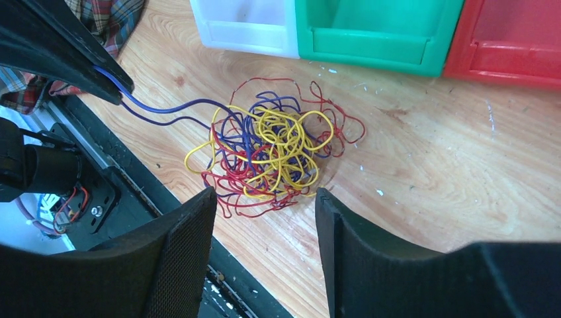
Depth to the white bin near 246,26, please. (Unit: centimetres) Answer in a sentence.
I'd estimate 27.7 cm.

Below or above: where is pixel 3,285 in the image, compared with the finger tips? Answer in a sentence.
In the image, pixel 3,285 is below the finger tips.

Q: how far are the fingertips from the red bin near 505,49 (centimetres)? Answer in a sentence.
Distance is 18.4 cm.

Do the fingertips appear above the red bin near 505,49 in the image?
No.

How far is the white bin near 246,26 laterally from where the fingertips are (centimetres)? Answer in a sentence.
My estimate is 2.6 cm left.

